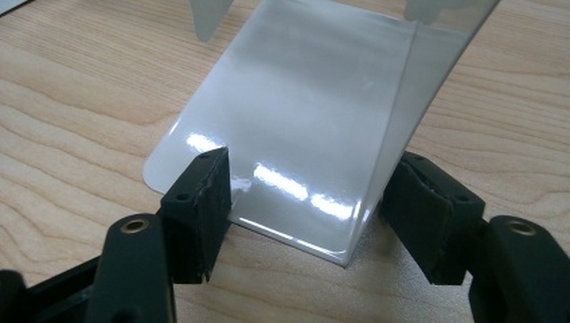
Relative to the camera, the spot at pixel column 483, row 291 sits at a depth of 6.2 centimeters.
The distance between the camera and the spot at pixel column 455, row 226 comes out to 6.6 centimeters.
The spot at pixel column 340, row 154 sits 11.9 centimeters from the camera.
The spot at pixel column 174, row 90 and the spot at pixel column 360, row 298 sit about 11.7 centimeters from each other.
The estimated depth of the spot at pixel column 360, row 298 from the camera is 9.3 centimeters.
Between the spot at pixel column 174, row 90 and the spot at pixel column 55, row 234, the nearer to the camera turns out to be the spot at pixel column 55, row 234.
The range from the camera to the spot at pixel column 321, row 272 is 9.7 centimeters.
